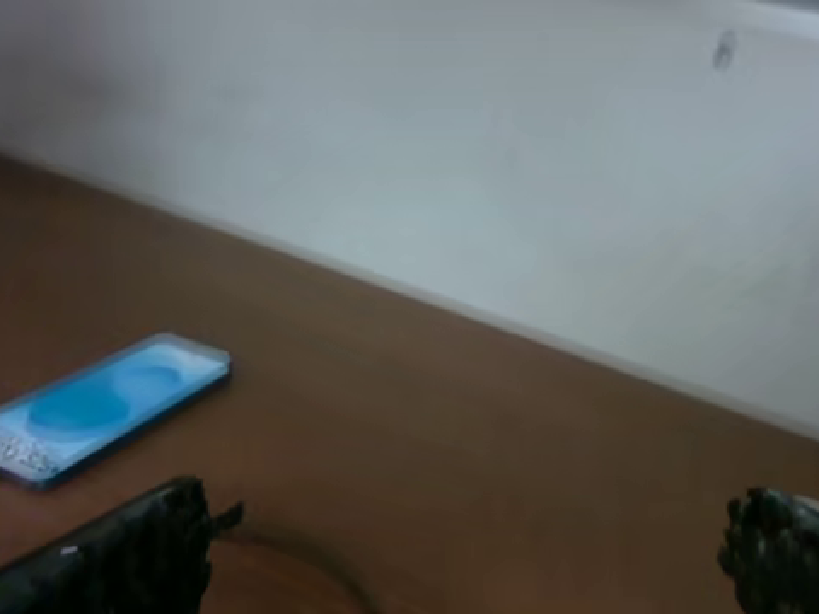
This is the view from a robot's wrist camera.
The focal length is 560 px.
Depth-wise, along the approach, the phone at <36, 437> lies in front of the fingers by 196 mm.
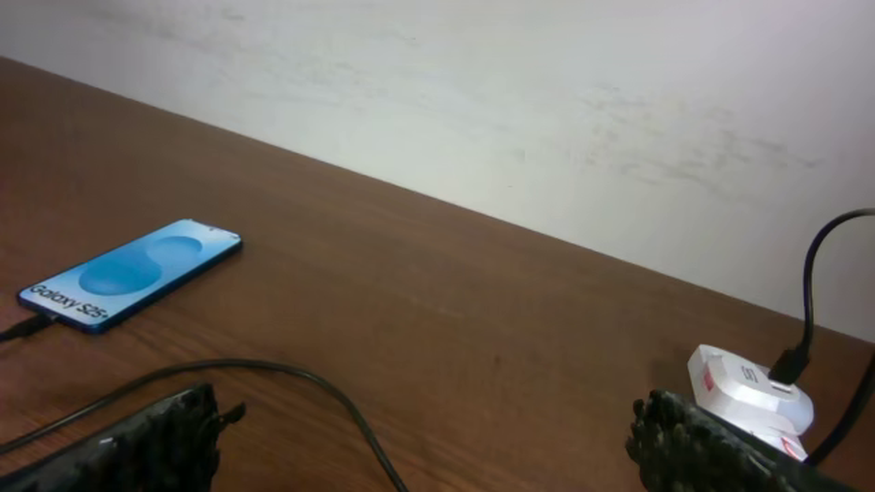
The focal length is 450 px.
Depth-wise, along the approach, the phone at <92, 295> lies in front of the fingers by 210 mm.
